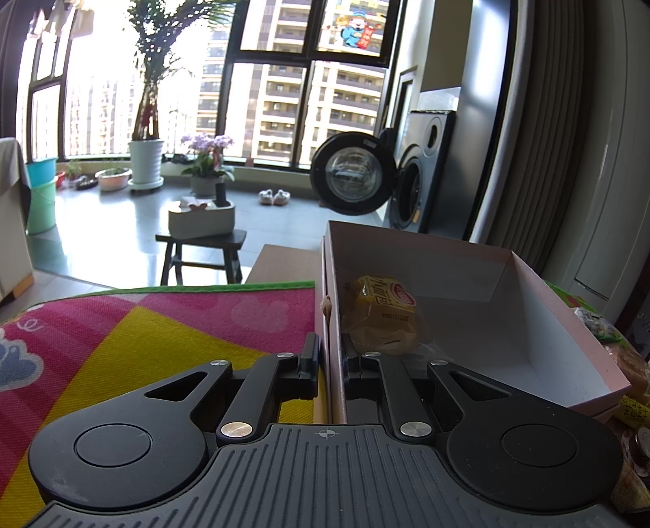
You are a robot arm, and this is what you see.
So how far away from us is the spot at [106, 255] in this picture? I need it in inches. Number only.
48.9
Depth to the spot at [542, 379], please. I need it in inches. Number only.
7.3
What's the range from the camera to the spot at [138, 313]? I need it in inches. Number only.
7.4
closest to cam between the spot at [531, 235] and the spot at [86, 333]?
spot at [86, 333]
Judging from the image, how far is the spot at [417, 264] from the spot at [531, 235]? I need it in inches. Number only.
30.8
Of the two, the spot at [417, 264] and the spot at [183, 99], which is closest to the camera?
spot at [417, 264]
